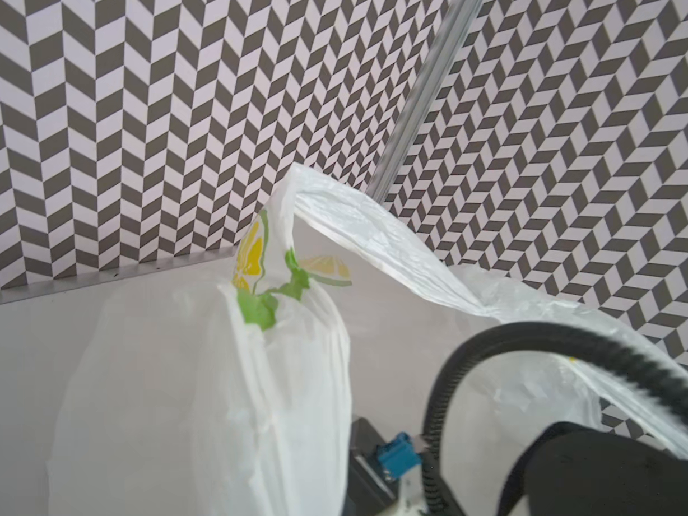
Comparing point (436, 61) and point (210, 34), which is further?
point (436, 61)

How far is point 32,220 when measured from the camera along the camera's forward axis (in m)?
0.350

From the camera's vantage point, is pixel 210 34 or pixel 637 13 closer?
pixel 210 34

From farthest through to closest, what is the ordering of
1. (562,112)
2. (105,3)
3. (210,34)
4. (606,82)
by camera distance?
(562,112) > (606,82) > (210,34) > (105,3)

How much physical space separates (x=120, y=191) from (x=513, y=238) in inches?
22.90

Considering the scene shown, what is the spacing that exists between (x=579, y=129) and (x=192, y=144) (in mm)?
515

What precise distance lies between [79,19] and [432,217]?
0.594 m

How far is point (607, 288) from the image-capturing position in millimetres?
578

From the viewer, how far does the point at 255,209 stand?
0.575 metres

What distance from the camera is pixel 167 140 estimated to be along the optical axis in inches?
15.95

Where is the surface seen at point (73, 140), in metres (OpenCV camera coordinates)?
(-0.265, -0.107, 0.335)

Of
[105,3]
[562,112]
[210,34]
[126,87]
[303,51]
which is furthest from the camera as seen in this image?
[562,112]

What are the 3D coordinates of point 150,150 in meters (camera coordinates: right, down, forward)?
(-0.219, -0.112, 0.398)

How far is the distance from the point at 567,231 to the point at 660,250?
103 mm

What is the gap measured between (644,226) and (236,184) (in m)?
0.538

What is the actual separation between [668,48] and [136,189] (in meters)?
0.638

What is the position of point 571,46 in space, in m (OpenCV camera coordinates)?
(0.296, -0.264, 0.542)

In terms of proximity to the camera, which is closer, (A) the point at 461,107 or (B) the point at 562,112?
(B) the point at 562,112

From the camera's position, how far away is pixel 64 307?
0.374m

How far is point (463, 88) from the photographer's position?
25.18 inches

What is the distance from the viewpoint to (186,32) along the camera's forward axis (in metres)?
0.351

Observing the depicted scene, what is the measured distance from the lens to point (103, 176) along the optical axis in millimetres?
376

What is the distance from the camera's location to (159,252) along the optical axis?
490 millimetres
